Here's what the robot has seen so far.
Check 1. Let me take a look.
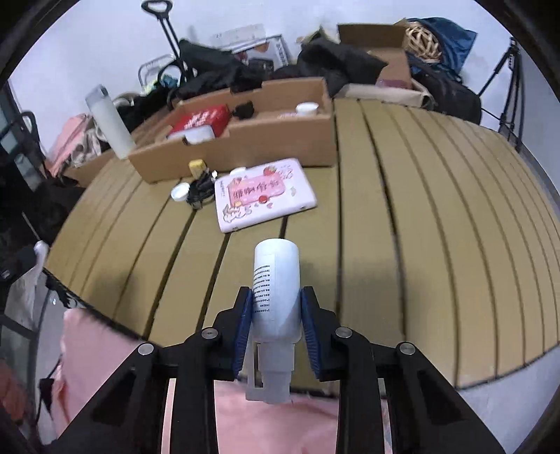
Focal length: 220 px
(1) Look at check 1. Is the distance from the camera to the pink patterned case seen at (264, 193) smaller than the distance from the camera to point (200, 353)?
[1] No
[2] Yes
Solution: 1
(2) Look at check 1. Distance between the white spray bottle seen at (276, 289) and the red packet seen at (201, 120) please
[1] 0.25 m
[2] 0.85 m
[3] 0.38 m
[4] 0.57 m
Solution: 3
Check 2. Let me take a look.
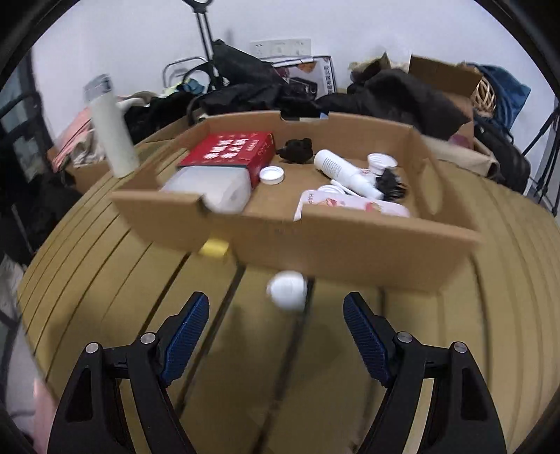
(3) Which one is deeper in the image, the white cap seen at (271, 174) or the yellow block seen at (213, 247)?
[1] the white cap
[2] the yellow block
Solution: 1
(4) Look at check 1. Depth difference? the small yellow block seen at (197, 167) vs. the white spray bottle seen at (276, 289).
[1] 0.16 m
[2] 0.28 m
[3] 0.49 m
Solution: 1
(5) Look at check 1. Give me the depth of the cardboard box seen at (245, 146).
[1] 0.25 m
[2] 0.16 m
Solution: 1
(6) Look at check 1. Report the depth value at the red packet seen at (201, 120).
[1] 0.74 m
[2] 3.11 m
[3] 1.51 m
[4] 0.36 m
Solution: 4
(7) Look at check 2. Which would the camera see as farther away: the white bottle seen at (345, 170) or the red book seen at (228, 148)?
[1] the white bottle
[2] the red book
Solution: 2
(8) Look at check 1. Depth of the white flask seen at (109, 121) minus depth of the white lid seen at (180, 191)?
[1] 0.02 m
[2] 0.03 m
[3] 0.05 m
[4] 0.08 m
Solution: 4
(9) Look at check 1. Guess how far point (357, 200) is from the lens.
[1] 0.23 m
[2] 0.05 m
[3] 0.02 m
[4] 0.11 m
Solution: 1
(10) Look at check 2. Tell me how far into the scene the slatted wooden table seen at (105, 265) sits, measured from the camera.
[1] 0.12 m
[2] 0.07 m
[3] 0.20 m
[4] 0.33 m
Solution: 3
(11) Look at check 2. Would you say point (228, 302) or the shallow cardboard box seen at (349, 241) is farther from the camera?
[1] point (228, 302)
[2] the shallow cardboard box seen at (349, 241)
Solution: 1
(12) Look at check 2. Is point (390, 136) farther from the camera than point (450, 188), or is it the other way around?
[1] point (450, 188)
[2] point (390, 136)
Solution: 2
